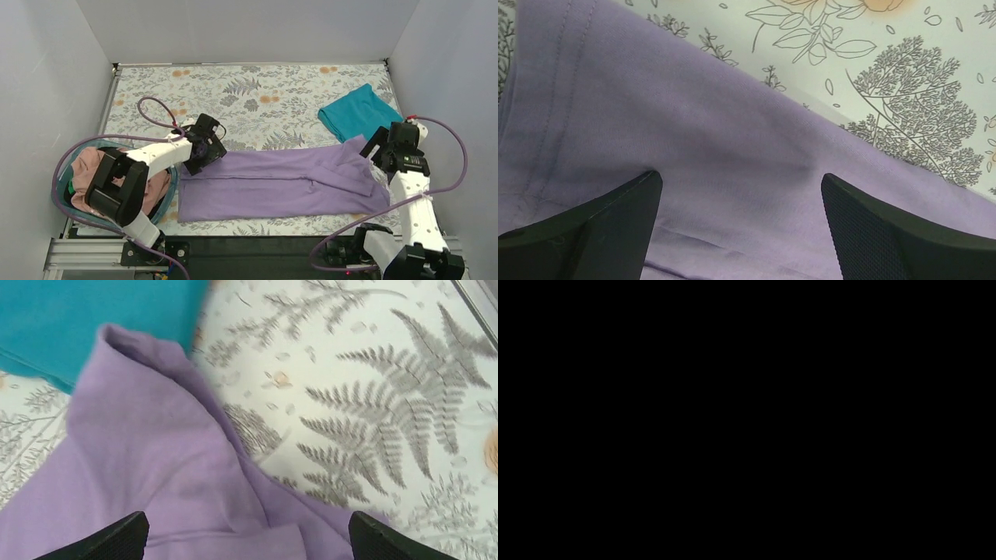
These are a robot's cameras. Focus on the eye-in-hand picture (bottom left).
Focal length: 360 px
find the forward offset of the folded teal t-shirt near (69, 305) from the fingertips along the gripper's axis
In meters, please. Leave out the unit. 0.146
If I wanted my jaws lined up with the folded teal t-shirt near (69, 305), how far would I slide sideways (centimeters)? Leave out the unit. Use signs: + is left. +11.5
